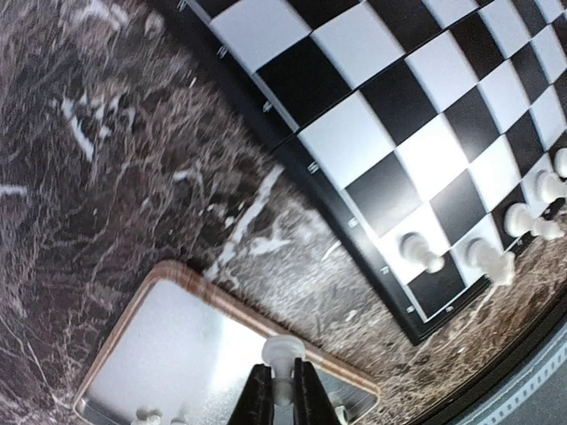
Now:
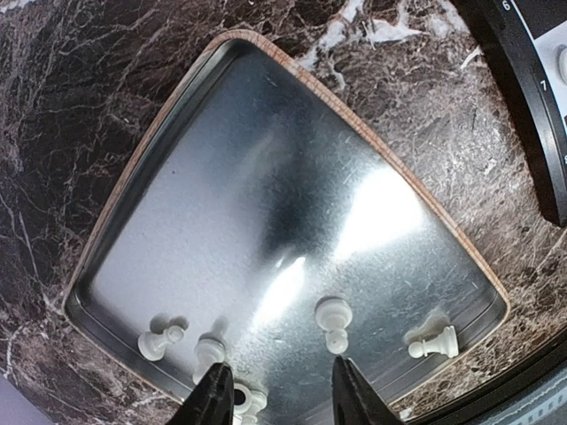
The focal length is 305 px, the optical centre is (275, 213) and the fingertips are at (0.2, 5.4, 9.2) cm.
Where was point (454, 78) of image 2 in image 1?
[317, 267]
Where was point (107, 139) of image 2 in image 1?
[91, 310]
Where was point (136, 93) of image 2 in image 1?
[105, 285]
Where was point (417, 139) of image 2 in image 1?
[292, 309]
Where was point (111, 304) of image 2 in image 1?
[107, 402]
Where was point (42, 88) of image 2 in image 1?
[33, 267]
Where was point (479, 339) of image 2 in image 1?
[365, 412]
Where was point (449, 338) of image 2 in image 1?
[338, 414]
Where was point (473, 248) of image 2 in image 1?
[343, 363]
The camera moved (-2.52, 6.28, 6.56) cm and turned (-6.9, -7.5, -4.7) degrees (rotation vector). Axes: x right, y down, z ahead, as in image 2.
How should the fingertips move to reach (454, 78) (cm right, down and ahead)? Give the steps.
In image 1: (317, 267)
Lens distortion: too large to triangulate
Depth by eye ~ 9.2 cm
Right of the camera ~ 6.6 cm
Down from the camera ~ -5.0 cm
Offset = (right, down, depth) - fingertips = (6.6, -5.0, 9.2) - (0.2, 5.4, 9.2) = (6.4, -10.4, 0.0) cm
Between the fingers? no
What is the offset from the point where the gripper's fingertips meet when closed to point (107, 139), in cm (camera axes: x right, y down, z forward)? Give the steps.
In image 1: (91, 310)
Lens distortion: too large to triangulate
Depth by eye ~ 11.4 cm
Right of the camera ~ -7.2 cm
Down from the camera ~ -3.2 cm
Offset = (right, down, depth) - fingertips = (-7.2, -3.2, 11.4) - (0.2, 5.4, 9.2) = (-7.4, -8.6, 2.2) cm
Between the fingers? no
